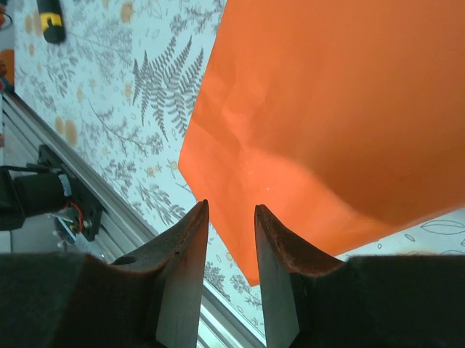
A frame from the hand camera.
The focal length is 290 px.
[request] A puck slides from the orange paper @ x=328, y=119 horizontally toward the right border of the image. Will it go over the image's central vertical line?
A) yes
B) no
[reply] B
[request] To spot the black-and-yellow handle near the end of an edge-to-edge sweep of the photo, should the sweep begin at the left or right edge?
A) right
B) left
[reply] A
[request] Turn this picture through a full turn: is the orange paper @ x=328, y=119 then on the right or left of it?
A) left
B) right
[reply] B
